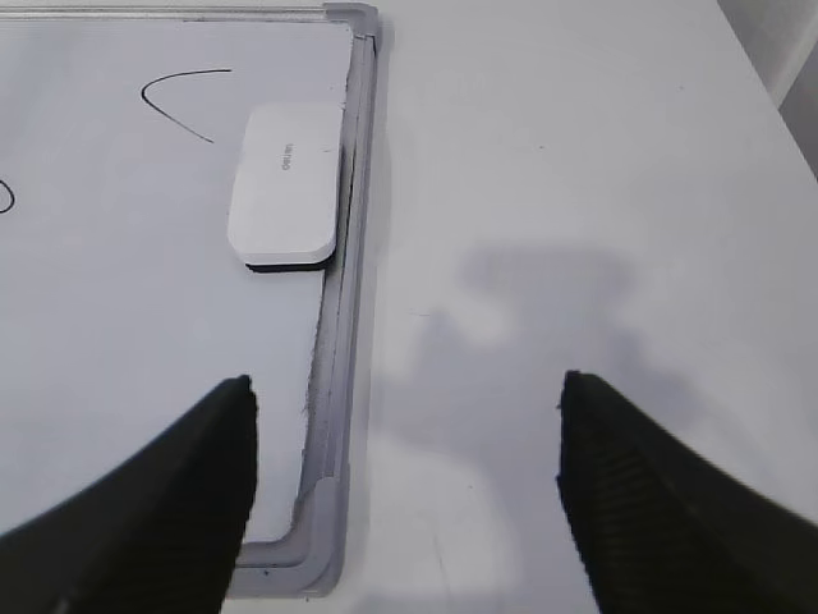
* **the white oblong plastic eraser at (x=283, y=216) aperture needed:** 6 cm
